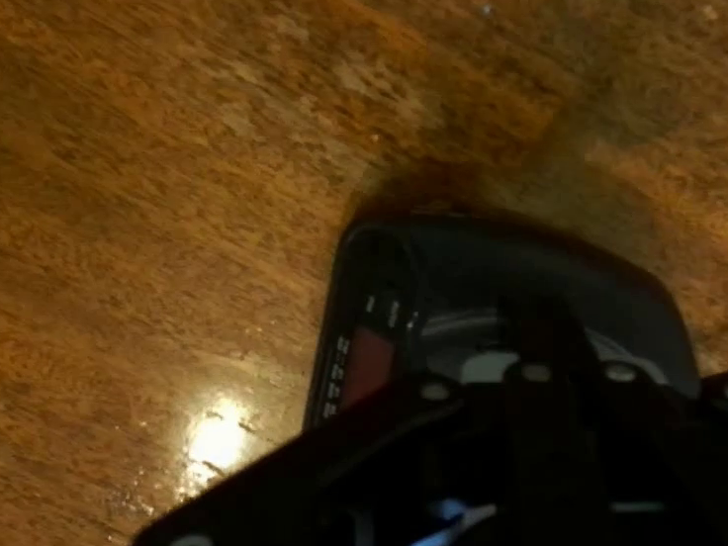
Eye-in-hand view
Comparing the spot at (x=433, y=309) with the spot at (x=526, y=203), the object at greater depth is the spot at (x=526, y=203).
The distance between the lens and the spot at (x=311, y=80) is 20.9 centimeters.
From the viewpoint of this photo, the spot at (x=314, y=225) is 21.7 centimeters away.
